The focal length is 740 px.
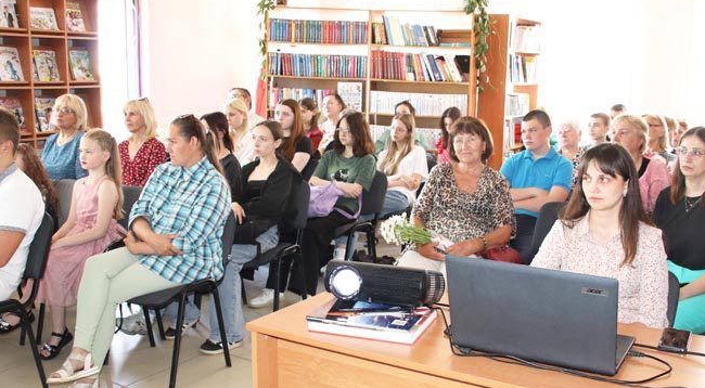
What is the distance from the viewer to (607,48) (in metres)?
8.88

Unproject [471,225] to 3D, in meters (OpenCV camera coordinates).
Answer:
(0.61, 0.16, 3.73)

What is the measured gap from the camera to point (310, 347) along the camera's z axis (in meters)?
2.11

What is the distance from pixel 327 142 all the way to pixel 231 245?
349 cm

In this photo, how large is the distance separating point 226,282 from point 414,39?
16.0ft

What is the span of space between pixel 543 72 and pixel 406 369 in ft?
26.2

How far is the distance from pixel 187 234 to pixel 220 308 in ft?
1.58

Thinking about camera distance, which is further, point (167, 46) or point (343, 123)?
point (167, 46)

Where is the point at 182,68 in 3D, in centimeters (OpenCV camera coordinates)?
(-191, -141, 833)

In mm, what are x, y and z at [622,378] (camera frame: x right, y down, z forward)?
(656, 450, 1776)

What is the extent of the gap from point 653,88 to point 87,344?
736cm

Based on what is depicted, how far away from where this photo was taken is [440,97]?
796 centimetres

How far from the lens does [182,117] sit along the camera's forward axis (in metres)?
3.62

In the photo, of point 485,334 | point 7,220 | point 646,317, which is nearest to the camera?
point 485,334

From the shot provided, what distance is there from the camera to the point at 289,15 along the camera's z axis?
367 inches

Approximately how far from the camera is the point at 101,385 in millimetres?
3488

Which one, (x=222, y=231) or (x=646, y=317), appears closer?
(x=646, y=317)

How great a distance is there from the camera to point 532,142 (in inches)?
170

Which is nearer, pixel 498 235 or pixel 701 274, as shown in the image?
pixel 701 274

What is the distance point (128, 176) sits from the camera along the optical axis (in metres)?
4.88

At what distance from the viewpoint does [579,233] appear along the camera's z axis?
245cm

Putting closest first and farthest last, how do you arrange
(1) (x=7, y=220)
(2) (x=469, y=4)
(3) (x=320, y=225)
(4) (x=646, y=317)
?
(4) (x=646, y=317) < (1) (x=7, y=220) < (3) (x=320, y=225) < (2) (x=469, y=4)

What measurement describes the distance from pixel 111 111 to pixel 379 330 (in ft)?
21.0
